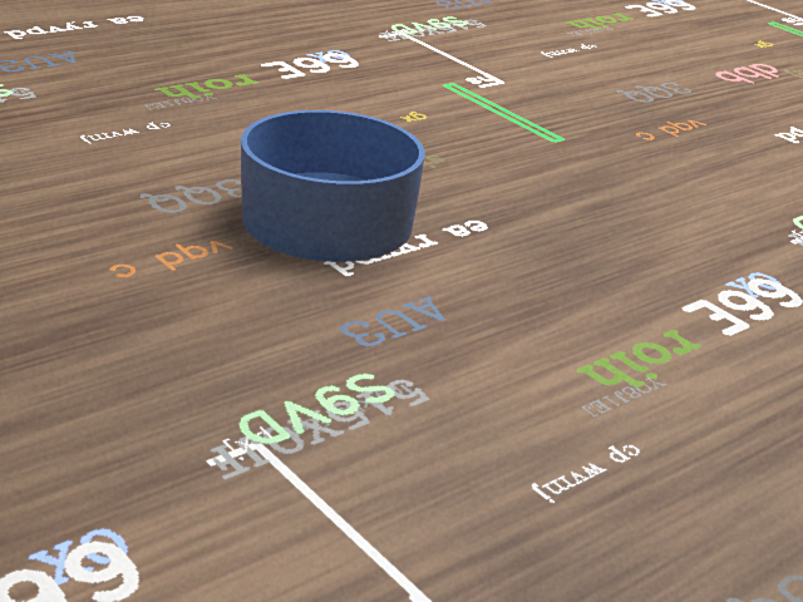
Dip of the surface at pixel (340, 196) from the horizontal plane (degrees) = 89°
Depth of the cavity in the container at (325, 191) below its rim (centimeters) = 1.7 cm
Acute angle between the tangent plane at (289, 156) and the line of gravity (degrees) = 3°
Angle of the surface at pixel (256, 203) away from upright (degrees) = 3°
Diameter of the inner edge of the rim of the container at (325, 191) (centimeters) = 4.4 cm
